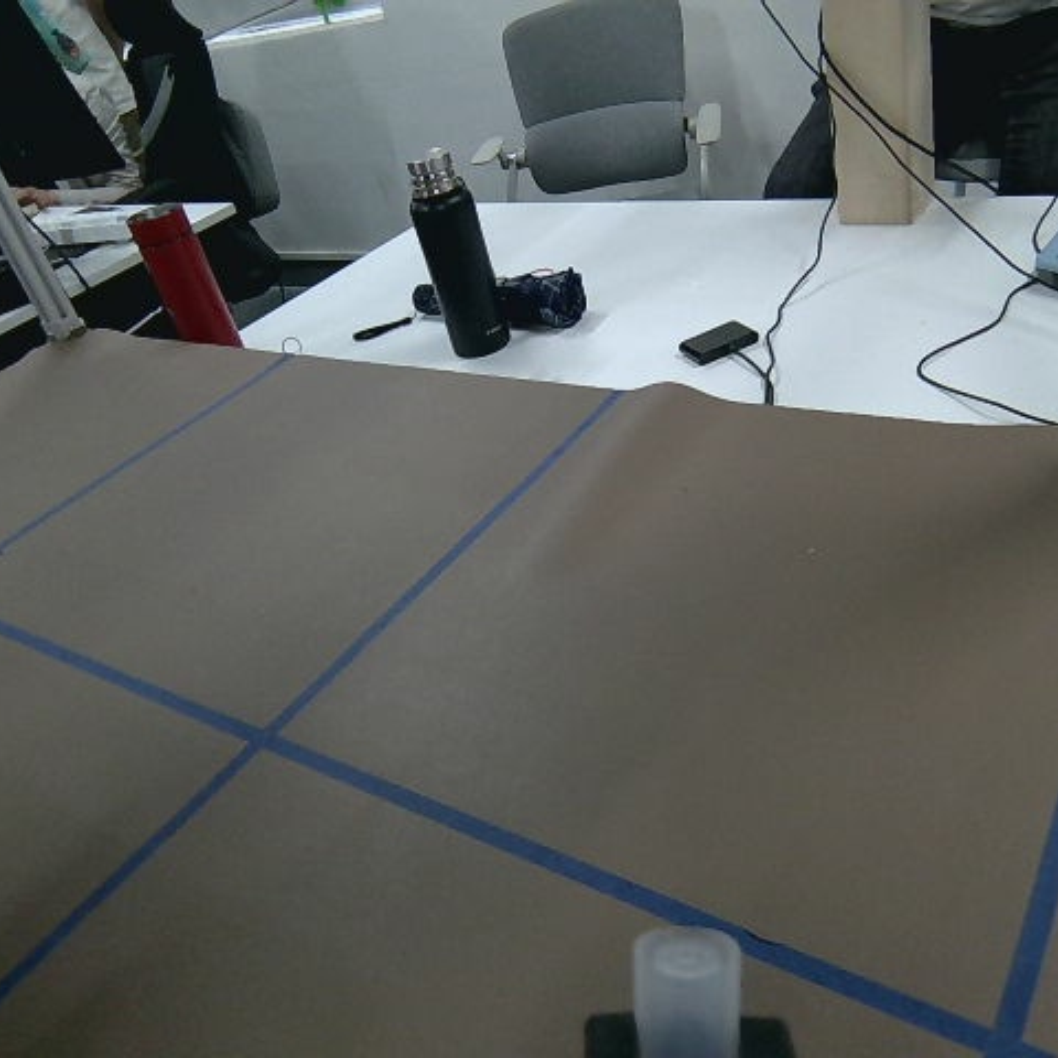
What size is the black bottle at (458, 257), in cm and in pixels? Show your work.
Real span ~ 22.1 cm
Edges: (427, 160), (489, 353)
Span in the image = sqrt((489 - 427)**2 + (353 - 160)**2) = 203 px
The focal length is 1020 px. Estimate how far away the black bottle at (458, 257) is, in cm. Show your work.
Distance = focal length * real span / span in the image = 1020 * 22.1 / 203 = 111.0 cm
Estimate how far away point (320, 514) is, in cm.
76.3
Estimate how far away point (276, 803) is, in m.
0.530
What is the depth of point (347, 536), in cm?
73.0
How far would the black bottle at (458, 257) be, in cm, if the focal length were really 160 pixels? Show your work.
Distance = focal length * real span / span in the image = 160 * 22.1 / 203 = 17.4 cm
